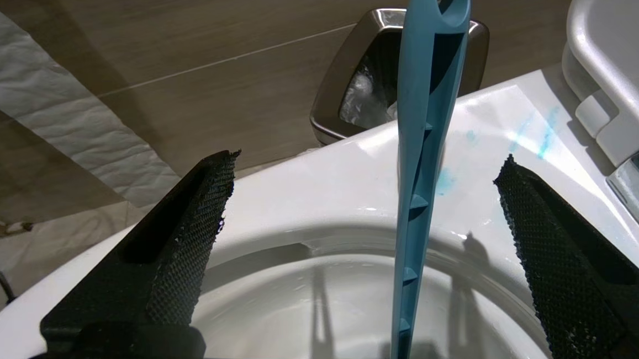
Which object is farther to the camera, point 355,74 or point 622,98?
point 355,74

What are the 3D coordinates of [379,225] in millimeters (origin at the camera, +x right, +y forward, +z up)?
(37, 215, -28)

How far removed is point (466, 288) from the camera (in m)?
0.233

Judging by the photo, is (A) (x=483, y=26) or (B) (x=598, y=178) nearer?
(B) (x=598, y=178)

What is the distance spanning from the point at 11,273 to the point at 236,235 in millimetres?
777

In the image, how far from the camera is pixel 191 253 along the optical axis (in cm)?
9.2

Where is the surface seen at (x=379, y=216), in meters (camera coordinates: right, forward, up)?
(0.036, 0.213, -0.022)

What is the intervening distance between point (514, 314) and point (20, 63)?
1.668ft

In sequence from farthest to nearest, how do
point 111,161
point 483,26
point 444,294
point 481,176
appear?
point 111,161, point 483,26, point 444,294, point 481,176

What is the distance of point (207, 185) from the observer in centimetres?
10.3

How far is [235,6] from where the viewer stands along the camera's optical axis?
1.550ft

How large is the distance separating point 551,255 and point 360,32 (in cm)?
43.8

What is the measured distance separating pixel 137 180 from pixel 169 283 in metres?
0.549

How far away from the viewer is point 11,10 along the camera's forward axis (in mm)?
435

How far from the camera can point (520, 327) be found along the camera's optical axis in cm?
21.6

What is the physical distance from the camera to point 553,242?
0.286 ft

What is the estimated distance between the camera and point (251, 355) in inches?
12.29

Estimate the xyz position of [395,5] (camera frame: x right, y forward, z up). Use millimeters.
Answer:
(108, 504, 249)

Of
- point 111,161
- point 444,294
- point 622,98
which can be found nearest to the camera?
point 622,98

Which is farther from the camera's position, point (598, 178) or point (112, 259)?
point (598, 178)

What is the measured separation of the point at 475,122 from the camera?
0.228 meters

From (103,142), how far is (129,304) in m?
0.505

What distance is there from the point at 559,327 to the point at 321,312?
0.815ft
